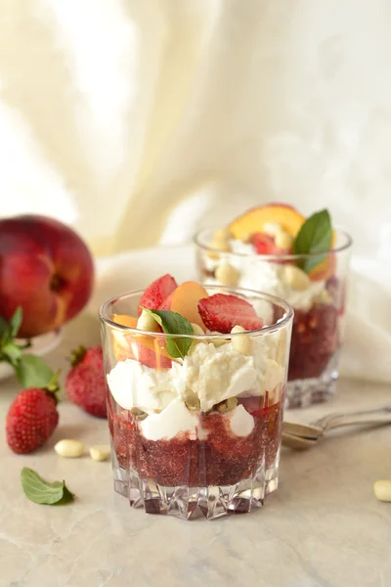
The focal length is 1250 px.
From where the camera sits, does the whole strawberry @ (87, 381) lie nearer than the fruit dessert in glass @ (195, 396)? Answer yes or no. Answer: no
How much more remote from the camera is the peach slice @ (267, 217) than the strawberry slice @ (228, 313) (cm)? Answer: 14.8 cm
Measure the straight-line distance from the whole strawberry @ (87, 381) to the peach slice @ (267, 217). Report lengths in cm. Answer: 13.2 cm
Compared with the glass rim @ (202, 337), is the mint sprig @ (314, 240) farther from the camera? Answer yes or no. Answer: yes
